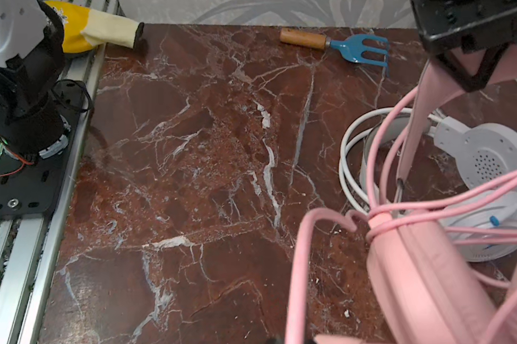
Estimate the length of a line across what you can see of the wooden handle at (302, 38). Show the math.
Actual span ≈ 8.2 cm
Endpoints: (280, 34), (326, 43)
Apparent span = √((326 - 280)² + (43 - 34)²) = 47 px
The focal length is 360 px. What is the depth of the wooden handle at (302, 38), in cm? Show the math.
Depth = focal length × actual span / apparent span = 360 × 8.2 / 47 = 62.8 cm
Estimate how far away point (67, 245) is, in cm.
37.6
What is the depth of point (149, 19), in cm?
68.9
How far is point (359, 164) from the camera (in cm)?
49.0
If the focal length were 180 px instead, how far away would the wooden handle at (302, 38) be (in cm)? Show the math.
Depth = focal length × actual span / apparent span = 180 × 8.2 / 47 = 31.4 cm
